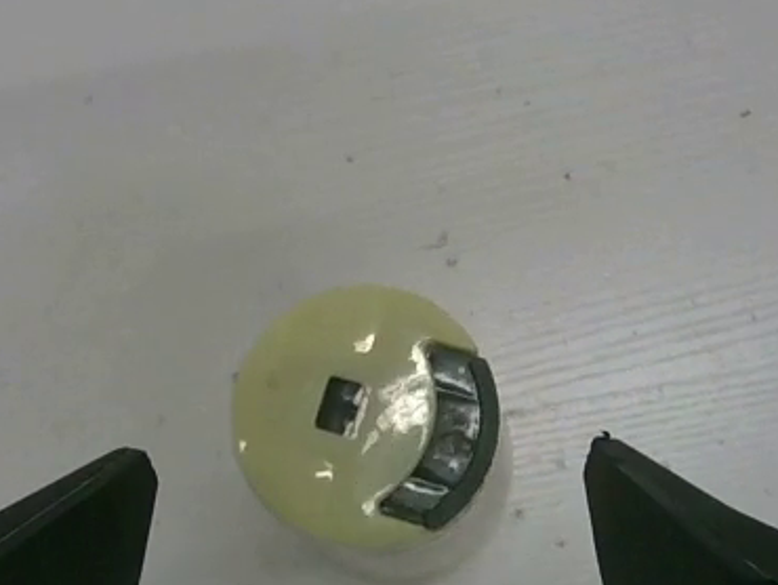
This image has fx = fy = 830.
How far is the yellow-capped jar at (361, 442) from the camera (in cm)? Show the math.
Physical size ≈ 4.5 cm
Opposite edges: (304, 532), (445, 312)
Size in the image = sqrt((445 - 304)^2 + (532 - 312)^2) = 261 px
Distance from the camera = focal length * physical size / size in the image = 830 * 4.5 / 261 = 14.3 cm
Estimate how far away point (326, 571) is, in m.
0.241
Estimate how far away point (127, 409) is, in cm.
25.6
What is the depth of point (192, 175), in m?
0.272
